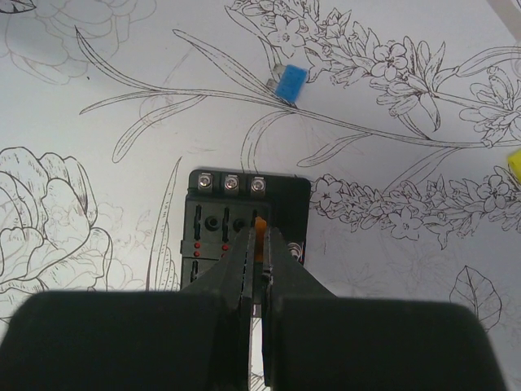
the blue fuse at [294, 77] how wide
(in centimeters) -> about 1.3 cm
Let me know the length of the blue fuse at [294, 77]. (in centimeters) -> about 1.9 cm
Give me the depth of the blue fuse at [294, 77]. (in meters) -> about 0.182 m
